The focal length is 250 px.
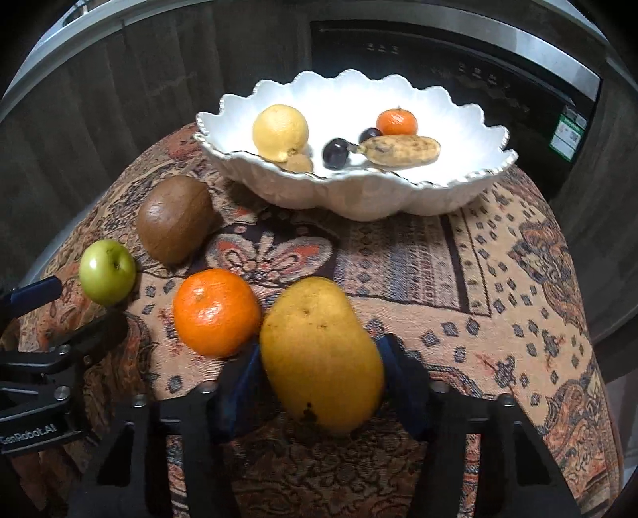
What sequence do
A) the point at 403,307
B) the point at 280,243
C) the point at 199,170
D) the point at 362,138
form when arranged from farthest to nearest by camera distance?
the point at 199,170, the point at 362,138, the point at 280,243, the point at 403,307

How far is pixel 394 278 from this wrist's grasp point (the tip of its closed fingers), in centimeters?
5.8

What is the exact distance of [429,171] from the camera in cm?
20.3

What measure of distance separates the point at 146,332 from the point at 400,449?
162mm

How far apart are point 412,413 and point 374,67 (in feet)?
1.811

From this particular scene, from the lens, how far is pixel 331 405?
3.12 inches

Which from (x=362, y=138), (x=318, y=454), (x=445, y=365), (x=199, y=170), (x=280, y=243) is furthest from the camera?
(x=199, y=170)

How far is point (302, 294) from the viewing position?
4.49 inches

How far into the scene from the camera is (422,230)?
0.172 m

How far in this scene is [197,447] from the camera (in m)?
0.047

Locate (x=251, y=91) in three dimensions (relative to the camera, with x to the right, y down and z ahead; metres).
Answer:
(-0.165, -0.426, 0.443)

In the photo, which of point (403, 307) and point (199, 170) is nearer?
point (403, 307)

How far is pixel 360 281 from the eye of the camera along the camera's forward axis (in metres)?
0.149

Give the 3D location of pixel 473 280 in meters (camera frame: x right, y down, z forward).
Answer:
(0.102, 0.005, 0.144)

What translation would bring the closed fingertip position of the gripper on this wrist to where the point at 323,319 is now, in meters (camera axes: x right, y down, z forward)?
(0.000, -0.018, -0.029)

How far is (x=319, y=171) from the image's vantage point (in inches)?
8.08

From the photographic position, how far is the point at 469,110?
0.190 metres

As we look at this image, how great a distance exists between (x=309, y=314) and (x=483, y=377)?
103 millimetres

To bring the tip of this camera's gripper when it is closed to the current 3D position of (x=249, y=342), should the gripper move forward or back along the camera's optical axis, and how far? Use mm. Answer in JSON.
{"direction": "back", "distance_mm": 21}

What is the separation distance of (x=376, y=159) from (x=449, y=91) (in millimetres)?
302

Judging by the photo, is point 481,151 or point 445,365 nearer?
point 445,365

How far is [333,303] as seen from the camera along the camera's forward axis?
0.361ft

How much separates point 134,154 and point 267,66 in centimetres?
36.0

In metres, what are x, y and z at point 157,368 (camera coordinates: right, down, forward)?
(-0.097, 0.056, 0.114)

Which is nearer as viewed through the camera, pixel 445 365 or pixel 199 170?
pixel 445 365

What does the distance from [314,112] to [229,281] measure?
257mm

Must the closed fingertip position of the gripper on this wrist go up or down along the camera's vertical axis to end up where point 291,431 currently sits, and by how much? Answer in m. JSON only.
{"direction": "down", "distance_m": 0.038}
